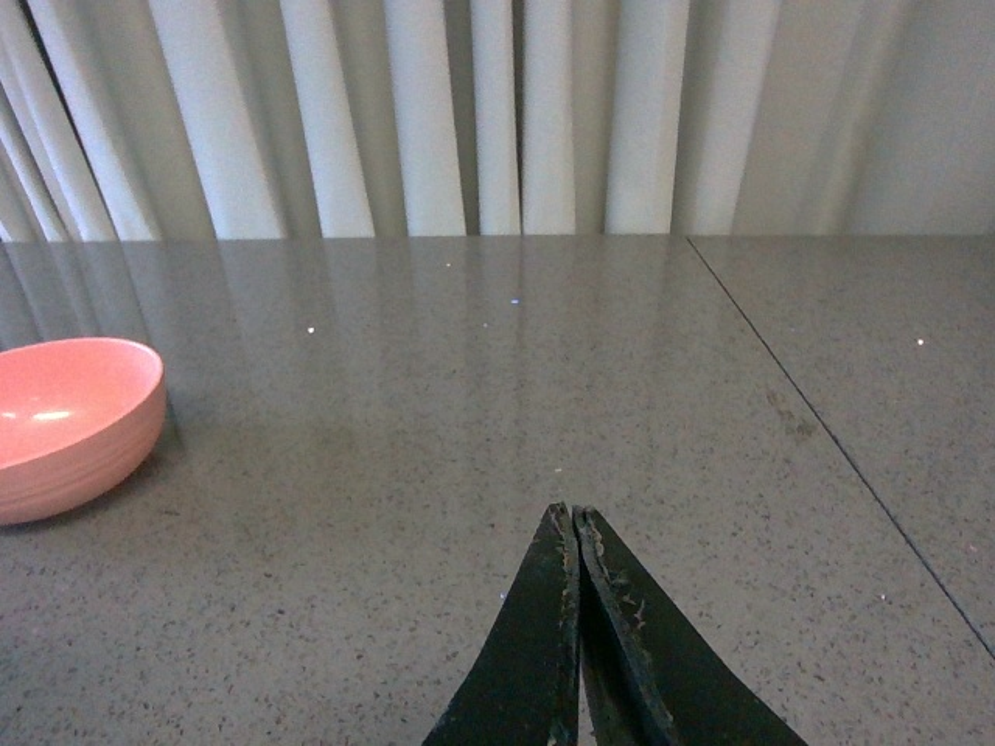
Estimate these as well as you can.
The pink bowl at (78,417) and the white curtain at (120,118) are 430 mm apart.
